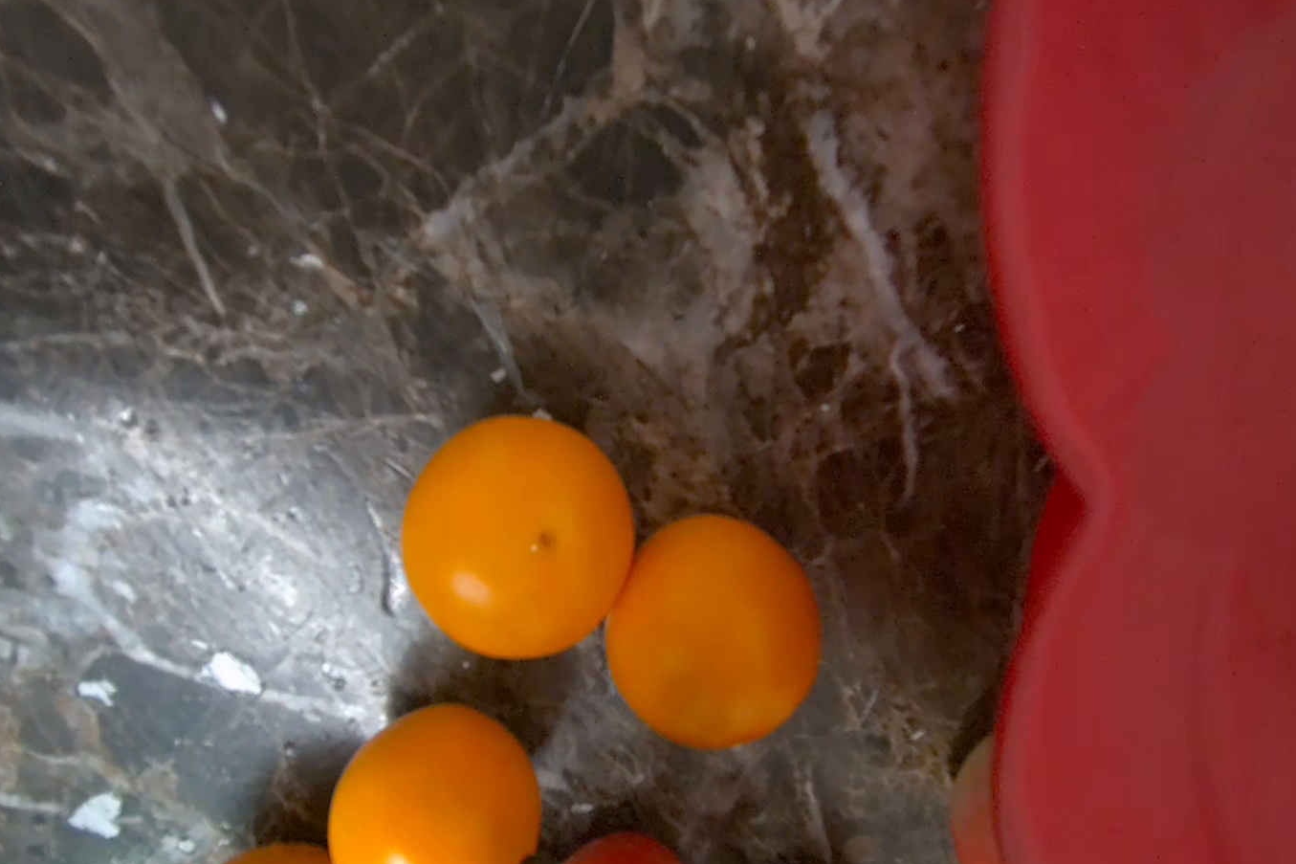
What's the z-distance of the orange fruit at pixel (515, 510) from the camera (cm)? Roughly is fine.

8 cm

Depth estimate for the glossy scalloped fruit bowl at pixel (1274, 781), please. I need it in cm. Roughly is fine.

11 cm

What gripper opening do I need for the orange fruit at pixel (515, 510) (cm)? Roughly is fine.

3 cm

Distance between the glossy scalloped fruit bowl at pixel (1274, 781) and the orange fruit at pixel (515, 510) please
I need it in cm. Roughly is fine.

14 cm

